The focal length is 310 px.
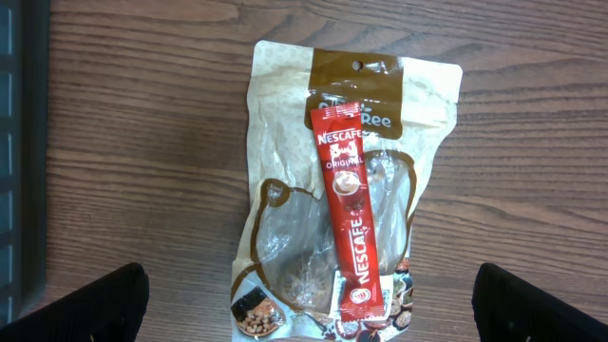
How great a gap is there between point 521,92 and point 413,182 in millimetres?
113

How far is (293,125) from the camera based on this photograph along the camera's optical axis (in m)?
0.214

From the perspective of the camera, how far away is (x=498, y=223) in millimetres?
257

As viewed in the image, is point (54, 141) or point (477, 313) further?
point (54, 141)

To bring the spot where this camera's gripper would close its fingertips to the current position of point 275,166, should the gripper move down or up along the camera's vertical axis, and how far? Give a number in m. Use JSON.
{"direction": "up", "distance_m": 0.037}

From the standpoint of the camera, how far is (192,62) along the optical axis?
0.228 metres

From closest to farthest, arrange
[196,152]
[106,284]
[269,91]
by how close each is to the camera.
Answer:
[106,284], [269,91], [196,152]

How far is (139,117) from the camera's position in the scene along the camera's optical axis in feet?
0.765

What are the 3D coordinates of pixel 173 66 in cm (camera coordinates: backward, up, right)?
(-22.8, 7.9, -9.8)

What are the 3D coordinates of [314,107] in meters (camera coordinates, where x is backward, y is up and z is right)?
(-0.212, 0.044, 0.006)

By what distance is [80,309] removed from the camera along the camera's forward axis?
0.067 meters

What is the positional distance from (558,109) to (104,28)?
35.4cm

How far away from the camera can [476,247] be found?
260 millimetres

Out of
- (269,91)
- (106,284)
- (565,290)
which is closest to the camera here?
(106,284)

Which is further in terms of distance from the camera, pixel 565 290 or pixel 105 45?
pixel 565 290

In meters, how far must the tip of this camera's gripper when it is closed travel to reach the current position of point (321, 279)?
0.140

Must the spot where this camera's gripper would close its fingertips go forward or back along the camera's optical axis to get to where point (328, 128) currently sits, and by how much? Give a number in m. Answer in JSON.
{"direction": "forward", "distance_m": 0.110}

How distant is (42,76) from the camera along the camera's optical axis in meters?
0.220

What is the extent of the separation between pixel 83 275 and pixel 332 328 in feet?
0.683

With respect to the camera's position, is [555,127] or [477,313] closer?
[477,313]

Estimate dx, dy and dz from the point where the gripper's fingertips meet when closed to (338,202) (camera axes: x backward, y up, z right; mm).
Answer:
(-116, 13, 24)

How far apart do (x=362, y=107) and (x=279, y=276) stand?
138 millimetres

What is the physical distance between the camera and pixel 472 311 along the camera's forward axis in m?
0.086

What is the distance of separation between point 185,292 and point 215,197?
0.283 ft

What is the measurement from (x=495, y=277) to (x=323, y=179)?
13.8 cm

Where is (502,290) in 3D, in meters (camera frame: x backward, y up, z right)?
(-0.076, -0.029, 0.049)

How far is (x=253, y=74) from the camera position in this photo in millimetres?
227
